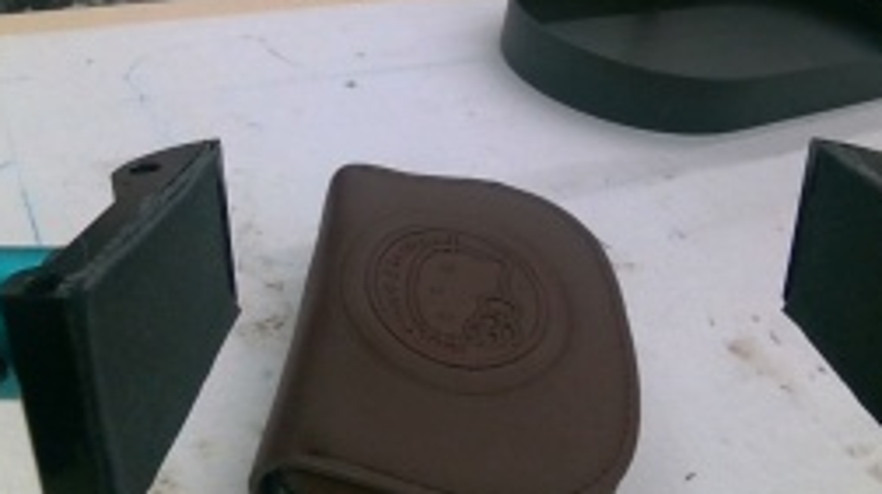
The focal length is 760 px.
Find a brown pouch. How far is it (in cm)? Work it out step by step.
Pixel: (446, 450)
Edges: (298, 330), (636, 422)
Size in pixels = sqrt((636 - 298)^2 + (422 - 330)^2) = 350 px
True size: about 8.2 cm
Distance = focal length * true size / size in pixels = 760 * 8.2 / 350 = 17.8 cm
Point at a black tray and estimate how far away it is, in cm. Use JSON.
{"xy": [705, 43], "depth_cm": 46.4}
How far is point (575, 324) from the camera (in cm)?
19.5
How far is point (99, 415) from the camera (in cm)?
7.0
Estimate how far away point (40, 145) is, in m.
0.286
